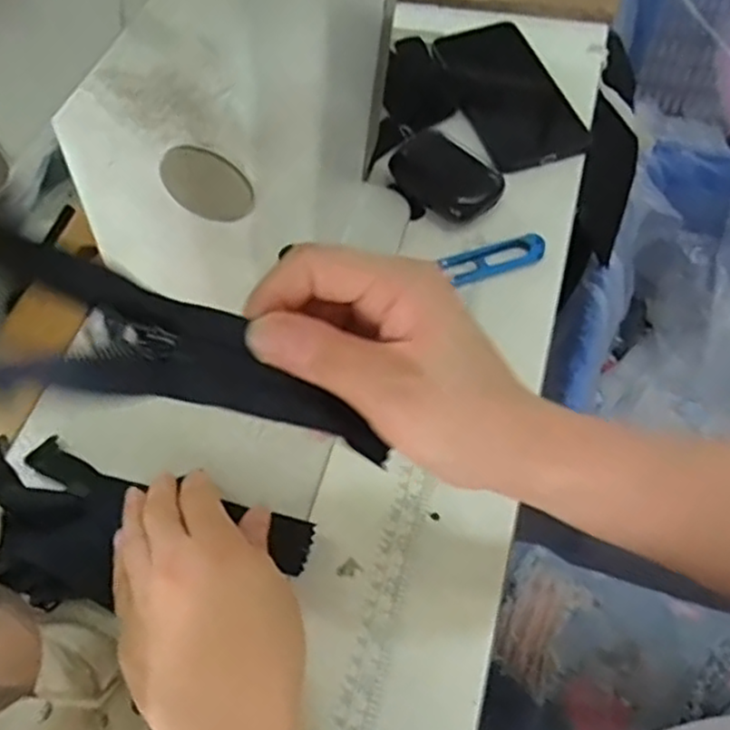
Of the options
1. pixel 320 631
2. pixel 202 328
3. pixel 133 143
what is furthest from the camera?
pixel 320 631

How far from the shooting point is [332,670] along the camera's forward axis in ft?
1.22

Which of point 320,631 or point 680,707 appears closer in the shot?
point 320,631

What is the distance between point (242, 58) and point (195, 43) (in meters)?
0.02

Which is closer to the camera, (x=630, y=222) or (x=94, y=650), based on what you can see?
(x=94, y=650)

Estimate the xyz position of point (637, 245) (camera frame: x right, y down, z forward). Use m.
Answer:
(0.320, -0.141, 0.838)

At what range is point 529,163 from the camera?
0.56m

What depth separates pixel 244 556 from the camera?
1.092ft

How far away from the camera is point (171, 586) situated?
0.32 metres

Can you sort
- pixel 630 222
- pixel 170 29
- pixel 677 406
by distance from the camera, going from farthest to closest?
1. pixel 630 222
2. pixel 677 406
3. pixel 170 29

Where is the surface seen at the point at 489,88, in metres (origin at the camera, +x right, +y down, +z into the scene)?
(0.103, -0.229, 0.590)

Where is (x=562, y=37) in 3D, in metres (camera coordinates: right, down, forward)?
(0.175, -0.289, 0.631)

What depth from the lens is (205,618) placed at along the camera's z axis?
0.30 m

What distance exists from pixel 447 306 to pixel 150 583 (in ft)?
0.63

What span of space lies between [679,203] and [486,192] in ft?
1.39

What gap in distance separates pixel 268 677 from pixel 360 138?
1.163 ft

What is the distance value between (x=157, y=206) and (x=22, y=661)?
0.23m

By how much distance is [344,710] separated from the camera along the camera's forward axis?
1.185 feet

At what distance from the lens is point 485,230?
1.698 ft

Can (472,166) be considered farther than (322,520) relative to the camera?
Yes

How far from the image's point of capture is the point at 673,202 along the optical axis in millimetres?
833

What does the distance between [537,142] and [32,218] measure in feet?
1.29

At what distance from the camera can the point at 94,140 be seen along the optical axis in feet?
1.13
